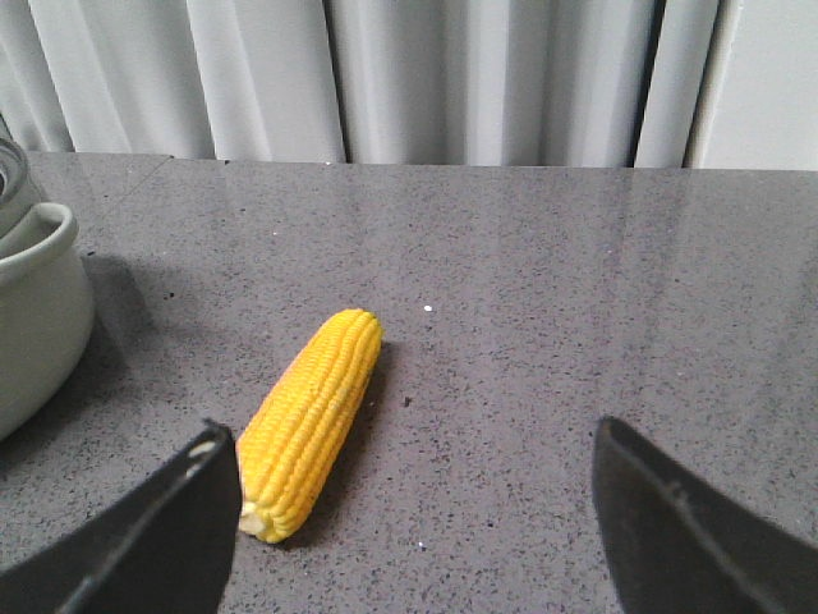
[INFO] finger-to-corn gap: 21.2 centimetres
